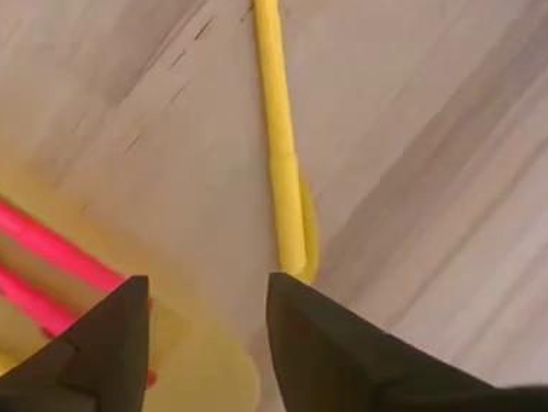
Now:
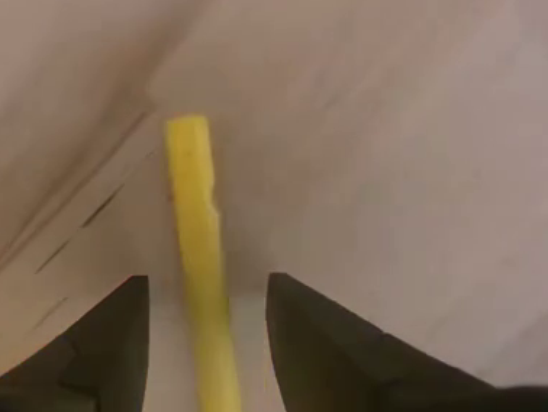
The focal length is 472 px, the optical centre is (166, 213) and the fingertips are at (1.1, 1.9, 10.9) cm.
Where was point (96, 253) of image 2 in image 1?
[202, 58]
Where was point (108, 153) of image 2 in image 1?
out of view
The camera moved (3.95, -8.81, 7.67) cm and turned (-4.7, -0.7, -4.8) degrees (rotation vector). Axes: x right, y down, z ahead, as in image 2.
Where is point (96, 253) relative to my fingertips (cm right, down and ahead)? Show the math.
Match in image 1: (202, 58)
Lens distortion: small
With the camera's turn undone = (202, 58) rotated by (4.7, 0.7, 4.8) degrees = (224, 18)
Parallax in y = 18 - 253 = -235 px
Pixels from centre = 18 - 213 = -195 px
Depth = (focal length * move down - pixels from centre * move ahead) / parallax = (472 * (-8.81) - (-195) * 7.67) / (-235) = (-4158.32 - (-1495.65)) / (-235) = -2662.67 / (-235) = 11.3 cm
Right of the camera = (x - centre x) * depth / focal length = (96 - 166) * 11.3 / 472 = -1.7 cm
Down from the camera = (y - centre y) * depth / focal length = (253 - 213) * 11.3 / 472 = 1.0 cm
Offset = (right, down, depth) - fingertips = (-1.7, 1.0, 11.3) - (1.1, 1.9, 10.9) = (-2.8, -0.9, 0.4) cm
Is that point where the fingertips would close? maybe
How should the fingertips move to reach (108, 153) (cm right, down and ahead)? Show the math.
Match in image 1: out of view, so can't triangulate
Depth by eye: about 10.4 cm
Right of the camera = (x - centre x) * depth / focal length = (108 - 166) * 10.4 / 472 = -1.3 cm
Down from the camera = (y - centre y) * depth / focal length = (153 - 213) * 10.4 / 472 = -1.3 cm
Offset = (right, down, depth) - fingertips = (-1.3, -1.3, 10.4) - (1.1, 1.9, 10.9) = (-2.4, -3.2, -0.5) cm
Is that point where the fingertips would close? no
